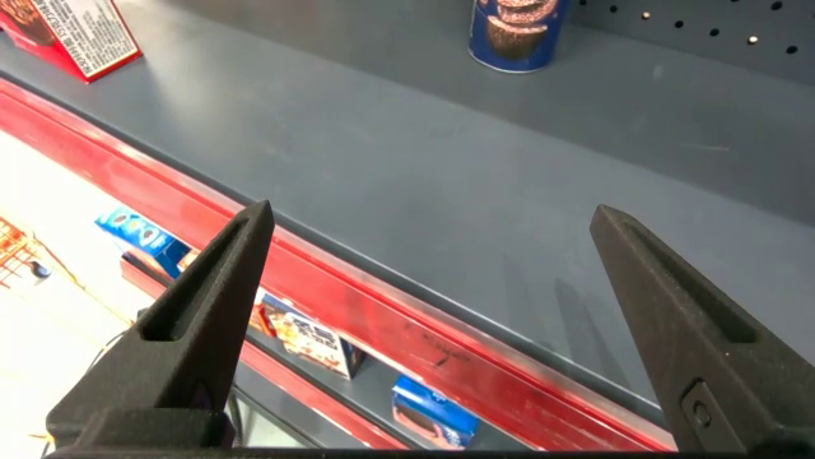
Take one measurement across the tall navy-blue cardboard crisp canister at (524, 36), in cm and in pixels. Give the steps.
Physical span: about 6.3 cm
Edge pixels: (470, 36), (558, 36)
Apparent span = 558 - 470 = 88 px
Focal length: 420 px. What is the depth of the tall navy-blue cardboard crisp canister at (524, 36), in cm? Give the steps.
Depth = focal length * physical span / apparent span = 420 * 6.3 / 88 = 30.1 cm
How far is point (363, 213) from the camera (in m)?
0.225
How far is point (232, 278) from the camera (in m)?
0.093
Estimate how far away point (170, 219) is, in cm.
25.7
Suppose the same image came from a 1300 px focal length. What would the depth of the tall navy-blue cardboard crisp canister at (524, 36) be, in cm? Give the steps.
Depth = focal length * physical span / apparent span = 1300 * 6.3 / 88 = 93.1 cm
